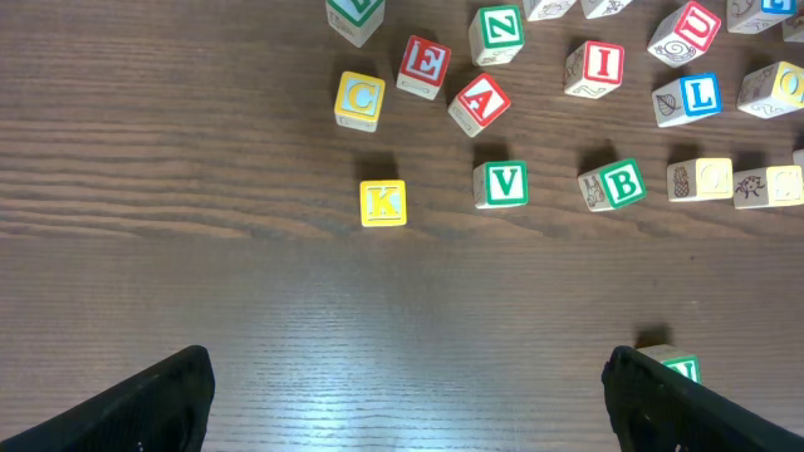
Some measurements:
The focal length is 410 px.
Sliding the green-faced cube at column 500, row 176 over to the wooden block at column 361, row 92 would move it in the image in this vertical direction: up.
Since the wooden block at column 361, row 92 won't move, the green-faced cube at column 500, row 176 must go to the left in the image to meet it.
